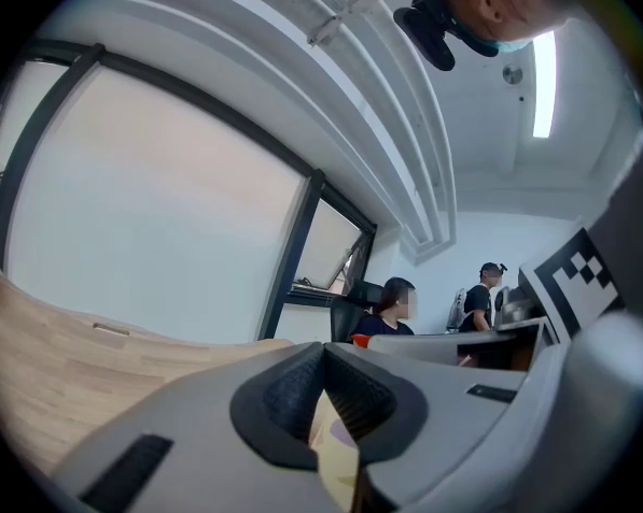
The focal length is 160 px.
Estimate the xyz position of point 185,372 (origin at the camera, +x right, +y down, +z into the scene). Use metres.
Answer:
(-0.331, 0.284, 0.272)

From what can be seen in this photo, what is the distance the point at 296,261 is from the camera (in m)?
1.019

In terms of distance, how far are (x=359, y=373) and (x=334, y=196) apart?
1.264m

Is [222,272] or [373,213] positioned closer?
[222,272]

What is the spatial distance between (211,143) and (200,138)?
0.212 feet

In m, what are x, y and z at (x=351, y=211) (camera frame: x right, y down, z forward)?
(0.265, -0.398, 1.387)

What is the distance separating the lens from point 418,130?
1538 millimetres

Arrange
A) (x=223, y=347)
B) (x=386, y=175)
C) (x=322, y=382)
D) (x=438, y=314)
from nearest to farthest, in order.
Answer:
(x=322, y=382) < (x=223, y=347) < (x=386, y=175) < (x=438, y=314)

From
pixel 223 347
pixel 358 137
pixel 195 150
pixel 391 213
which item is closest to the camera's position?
pixel 223 347

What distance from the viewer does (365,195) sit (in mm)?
1214

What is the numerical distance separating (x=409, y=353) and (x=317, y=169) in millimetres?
1190

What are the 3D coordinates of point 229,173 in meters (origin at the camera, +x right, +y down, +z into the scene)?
(-0.490, -0.449, 0.750)

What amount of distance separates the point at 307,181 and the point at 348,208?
439 mm

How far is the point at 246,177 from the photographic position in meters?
0.815

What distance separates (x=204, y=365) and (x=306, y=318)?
89.4 centimetres

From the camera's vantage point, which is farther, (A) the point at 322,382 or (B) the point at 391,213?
(B) the point at 391,213

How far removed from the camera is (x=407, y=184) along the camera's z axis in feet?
3.988

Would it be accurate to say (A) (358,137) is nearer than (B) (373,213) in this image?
Yes

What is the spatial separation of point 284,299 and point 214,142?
0.989 metres

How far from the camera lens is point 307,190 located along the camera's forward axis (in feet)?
3.482

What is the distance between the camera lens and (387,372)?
0.062 metres

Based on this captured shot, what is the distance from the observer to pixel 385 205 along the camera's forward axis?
1276 mm

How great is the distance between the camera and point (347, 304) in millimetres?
954
